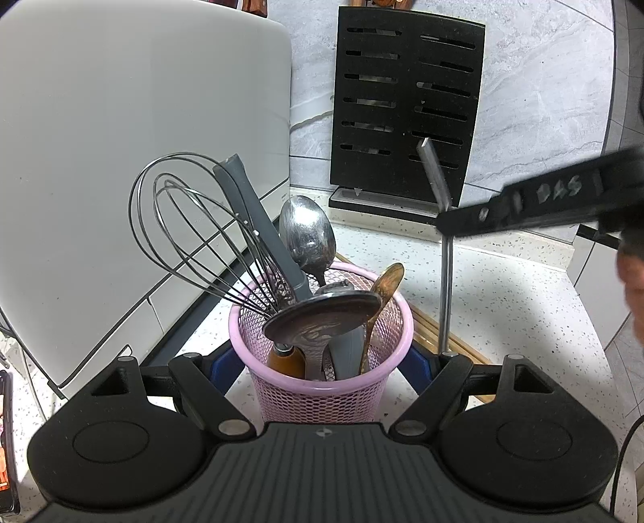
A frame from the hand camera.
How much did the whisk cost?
Can't tell from the photo
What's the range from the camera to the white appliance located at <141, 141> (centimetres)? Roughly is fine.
16 cm
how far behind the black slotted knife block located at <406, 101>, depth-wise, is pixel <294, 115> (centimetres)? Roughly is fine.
10 cm
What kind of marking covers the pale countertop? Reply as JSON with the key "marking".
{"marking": "speckles"}
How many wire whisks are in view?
one
